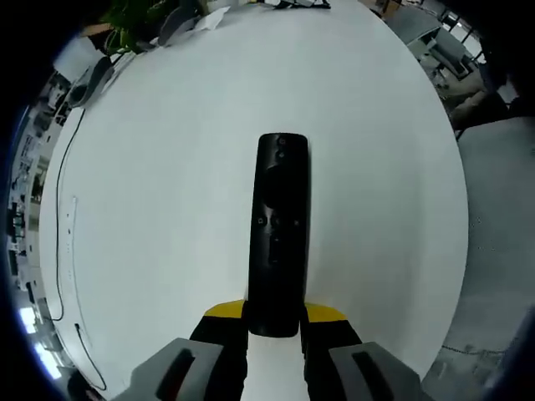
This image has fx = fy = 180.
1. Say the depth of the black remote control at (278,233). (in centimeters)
10.7 centimeters.
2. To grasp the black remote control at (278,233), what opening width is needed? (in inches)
1.5 inches.
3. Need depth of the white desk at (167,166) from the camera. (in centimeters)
13.9 centimeters.
